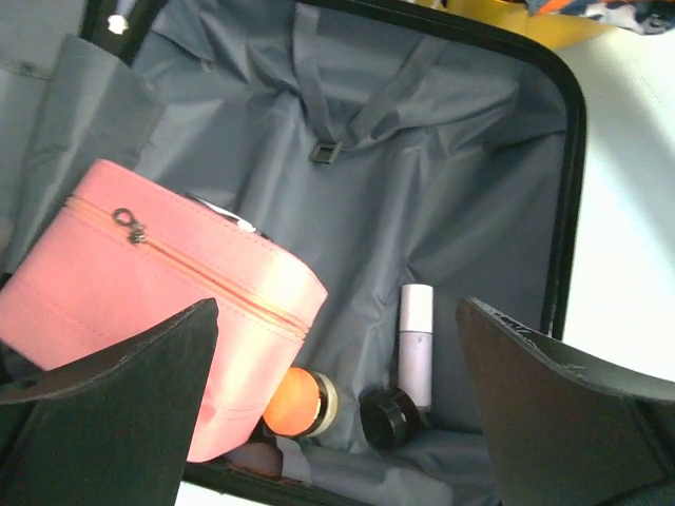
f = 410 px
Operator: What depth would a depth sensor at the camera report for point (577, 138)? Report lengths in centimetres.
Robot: ~34.5 cm.
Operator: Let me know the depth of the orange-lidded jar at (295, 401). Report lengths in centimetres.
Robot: ~33.1 cm.
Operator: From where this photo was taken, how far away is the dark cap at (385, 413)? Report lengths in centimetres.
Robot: ~34.5 cm.
